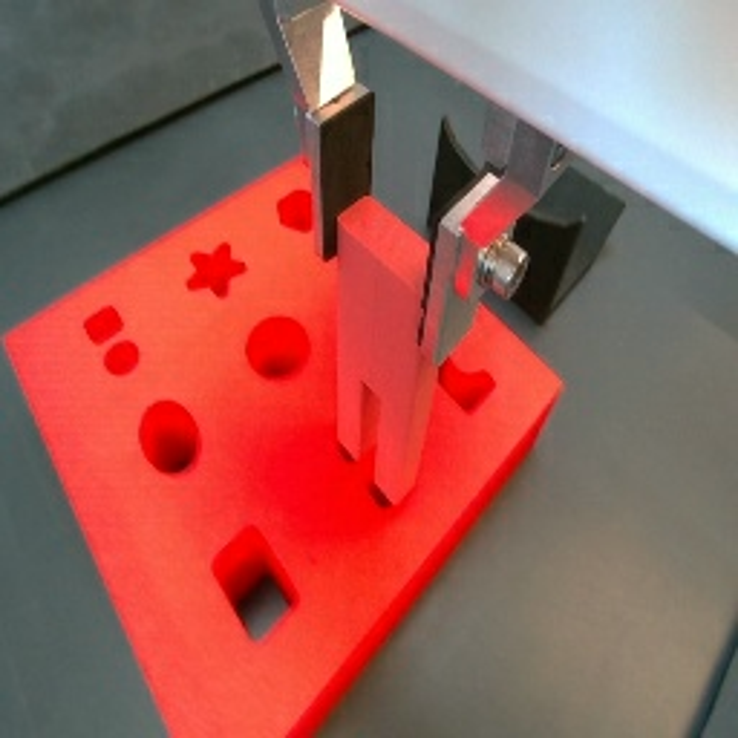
1. Find out if point (38,684) is farther than 10 centimetres from the camera
Return a boolean.
True
2. Quick one: how much further out is point (477,344) than point (514,687)? Spell it out.
Four centimetres
3. Between point (719,488) and point (269,309), what's the distance? Spell it out.
Twenty-nine centimetres
4. How far back from the lens is point (719,488)? Spell it out.
Twenty-eight centimetres
5. Estimate the real-world distance between point (477,344) and point (514,687). Spell it out.
Fourteen centimetres
6. Compute the depth of point (269,309) in camera coordinates. Spell it out.
Twenty-seven centimetres
